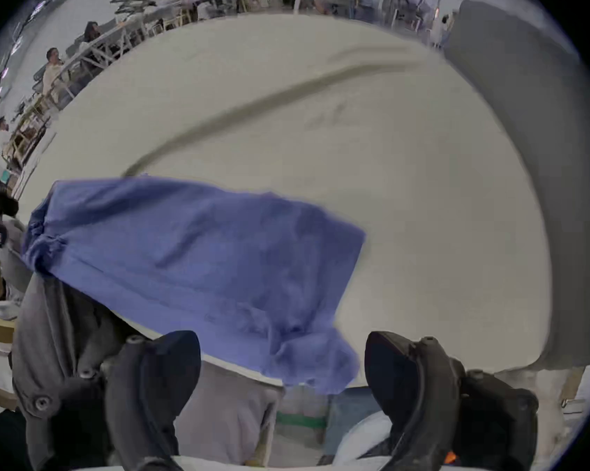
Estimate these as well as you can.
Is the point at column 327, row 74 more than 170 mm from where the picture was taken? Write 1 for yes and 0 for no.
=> 1
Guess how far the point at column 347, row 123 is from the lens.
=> approx. 246 mm
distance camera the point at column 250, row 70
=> approx. 301 mm
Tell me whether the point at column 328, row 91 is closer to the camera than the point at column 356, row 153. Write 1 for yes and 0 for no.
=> 0
